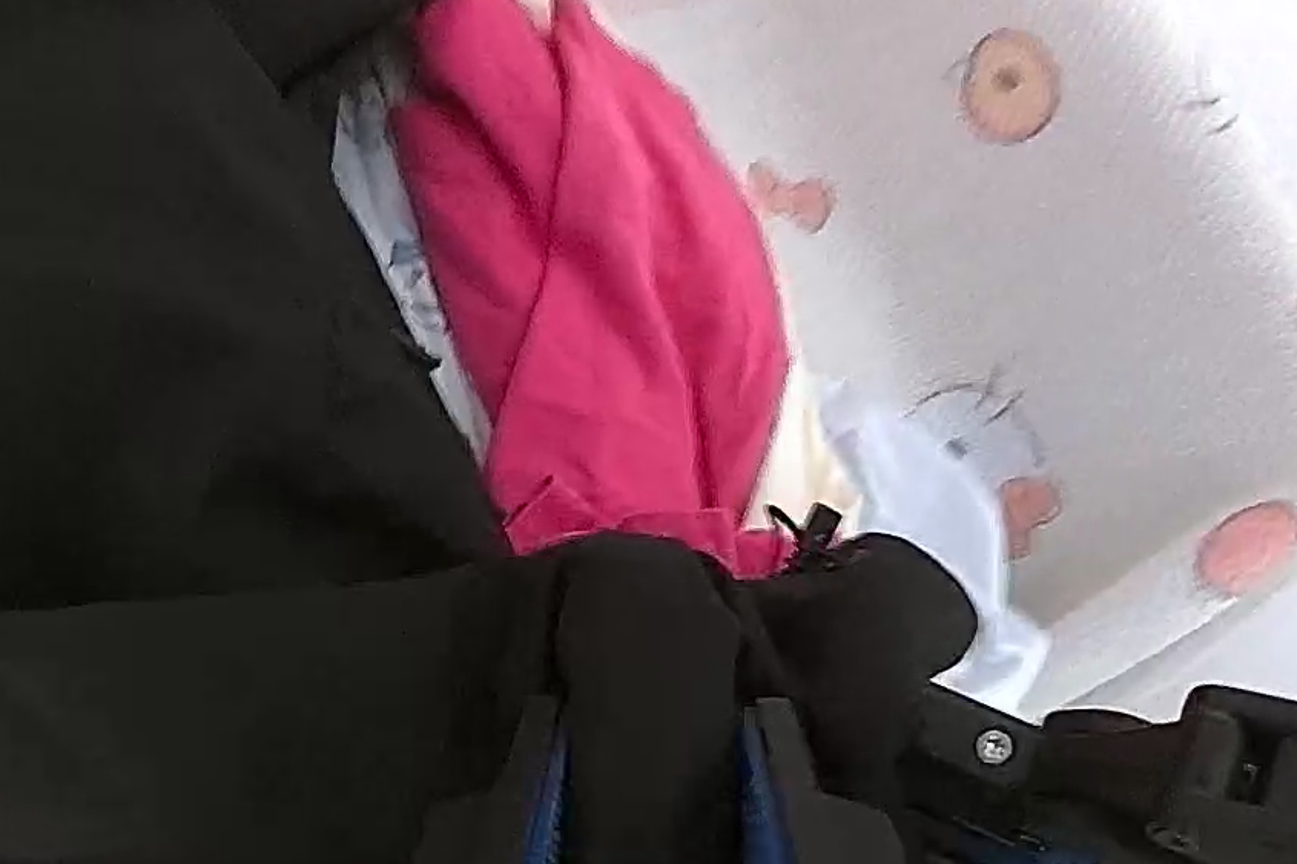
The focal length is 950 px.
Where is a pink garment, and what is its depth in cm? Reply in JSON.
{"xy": [590, 232], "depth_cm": 31.6}
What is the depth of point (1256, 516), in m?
0.401
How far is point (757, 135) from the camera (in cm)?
48.8
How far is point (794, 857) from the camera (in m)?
0.087
